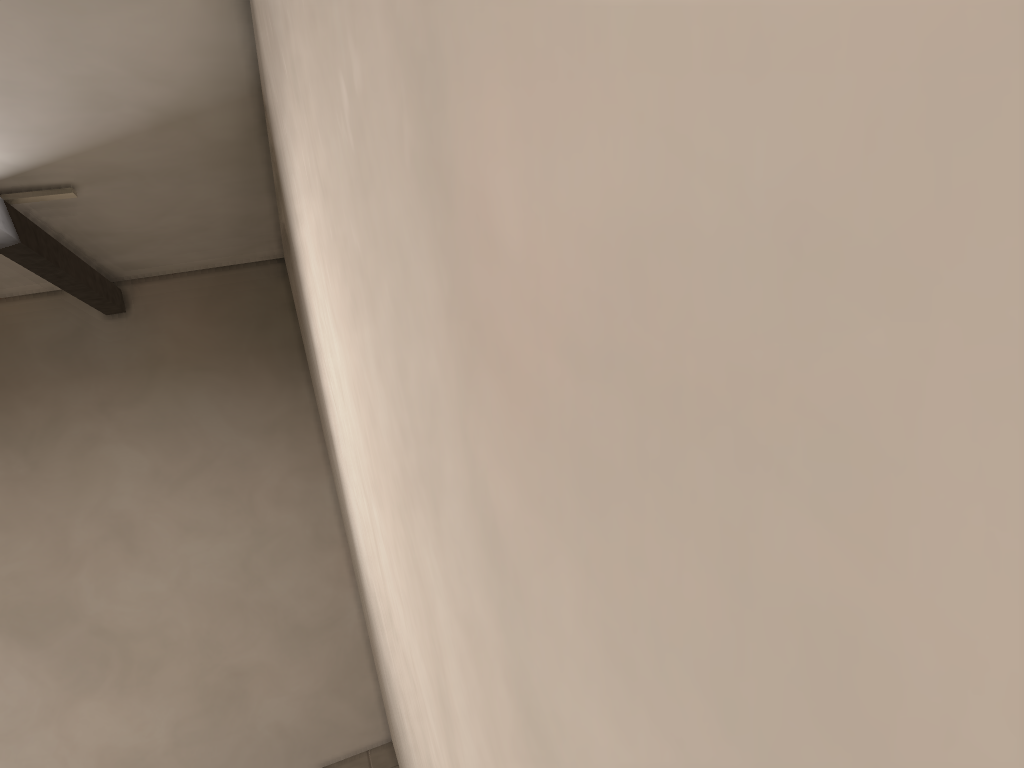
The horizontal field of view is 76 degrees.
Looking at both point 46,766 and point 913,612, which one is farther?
point 46,766

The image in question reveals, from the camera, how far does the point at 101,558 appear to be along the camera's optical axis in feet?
11.76

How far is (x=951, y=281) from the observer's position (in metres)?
0.09

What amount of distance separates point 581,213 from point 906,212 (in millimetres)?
106

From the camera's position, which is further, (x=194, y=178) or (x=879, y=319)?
(x=194, y=178)

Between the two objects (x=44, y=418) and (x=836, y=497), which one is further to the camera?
(x=44, y=418)

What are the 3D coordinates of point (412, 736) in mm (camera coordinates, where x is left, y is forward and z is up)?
(255, 1677, -902)

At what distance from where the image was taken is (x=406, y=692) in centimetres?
152.0

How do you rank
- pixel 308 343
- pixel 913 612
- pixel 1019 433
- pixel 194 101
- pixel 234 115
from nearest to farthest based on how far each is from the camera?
pixel 1019 433 < pixel 913 612 < pixel 194 101 < pixel 234 115 < pixel 308 343

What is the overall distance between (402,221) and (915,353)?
1.240ft

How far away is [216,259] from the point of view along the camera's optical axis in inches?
145.95

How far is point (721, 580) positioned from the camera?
16.3 centimetres

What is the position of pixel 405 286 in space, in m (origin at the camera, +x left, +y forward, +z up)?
(0.077, 0.475, 0.071)

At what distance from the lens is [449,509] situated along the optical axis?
49.7 cm

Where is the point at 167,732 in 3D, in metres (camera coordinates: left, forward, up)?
(1.901, 3.618, -1.923)

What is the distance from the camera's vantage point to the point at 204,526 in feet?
12.29

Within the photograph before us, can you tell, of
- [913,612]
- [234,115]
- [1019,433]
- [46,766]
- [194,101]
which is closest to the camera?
[1019,433]

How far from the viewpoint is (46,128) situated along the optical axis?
1.98 m

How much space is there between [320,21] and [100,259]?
328.0 cm

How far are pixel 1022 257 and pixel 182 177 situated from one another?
290.0 cm

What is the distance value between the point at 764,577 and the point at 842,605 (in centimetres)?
2.2

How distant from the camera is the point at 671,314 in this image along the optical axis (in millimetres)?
159

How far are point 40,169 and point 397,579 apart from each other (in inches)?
82.28
